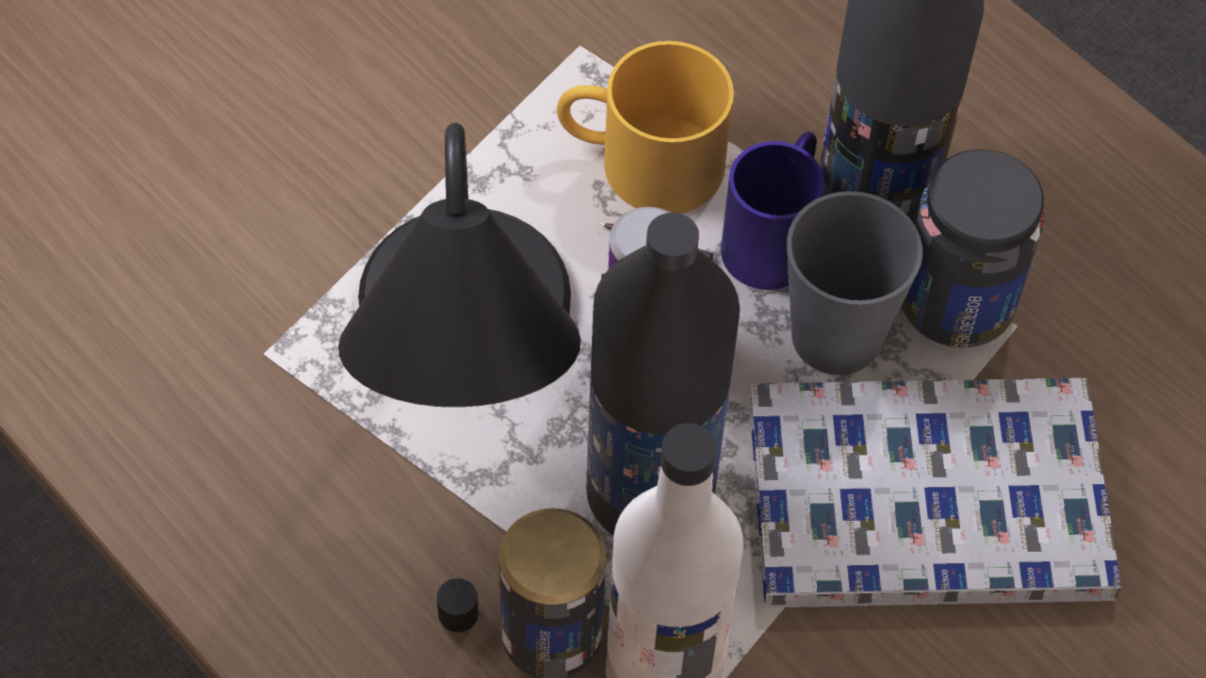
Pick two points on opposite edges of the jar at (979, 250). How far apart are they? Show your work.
Actual span ≈ 7.8 cm
Opposite edges: (919, 235), (1031, 263)
Span in the image = √((1031 − 919)² + (263 − 235)²) = 115 px
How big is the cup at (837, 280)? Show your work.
Actual span ≈ 12.9 cm
Opposite edges: (800, 357), (879, 197)
Span in the image = √((879 − 800)² + (357 − 197)²) = 178 px
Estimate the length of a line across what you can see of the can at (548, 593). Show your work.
Actual span ≈ 6.4 cm
Opposite edges: (499, 593), (603, 593)
Span in the image = 603 − 499 = 104 px
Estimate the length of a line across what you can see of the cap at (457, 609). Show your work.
Actual span ≈ 3.5 cm
Opposite edges: (455, 578), (459, 631)
Span in the image = √((459 − 455)² + (631 − 578)²) = 53 px
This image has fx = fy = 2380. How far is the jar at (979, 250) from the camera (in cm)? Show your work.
Distance = focal length × actual span ÷ span in the image = 2380 × 7.8 ÷ 115 = 161.4 cm
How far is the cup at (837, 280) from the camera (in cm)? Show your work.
Distance = focal length × actual span ÷ span in the image = 2380 × 12.9 ÷ 178 = 172.5 cm
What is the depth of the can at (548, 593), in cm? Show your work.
Distance = focal length × actual span ÷ span in the image = 2380 × 6.4 ÷ 104 = 146.5 cm
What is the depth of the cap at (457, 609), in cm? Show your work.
Distance = focal length × actual span ÷ span in the image = 2380 × 3.5 ÷ 53 = 157.2 cm
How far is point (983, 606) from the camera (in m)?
1.581
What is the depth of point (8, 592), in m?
2.387
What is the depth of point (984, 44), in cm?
182.9
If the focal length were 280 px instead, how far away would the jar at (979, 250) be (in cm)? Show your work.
Distance = focal length × actual span ÷ span in the image = 280 × 7.8 ÷ 115 = 19.0 cm
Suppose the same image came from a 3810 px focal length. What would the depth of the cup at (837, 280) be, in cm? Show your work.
Distance = focal length × actual span ÷ span in the image = 3810 × 12.9 ÷ 178 = 276.1 cm
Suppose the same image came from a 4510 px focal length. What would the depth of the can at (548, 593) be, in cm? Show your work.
Distance = focal length × actual span ÷ span in the image = 4510 × 6.4 ÷ 104 = 277.5 cm
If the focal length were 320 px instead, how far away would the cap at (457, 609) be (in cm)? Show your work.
Distance = focal length × actual span ÷ span in the image = 320 × 3.5 ÷ 53 = 21.1 cm
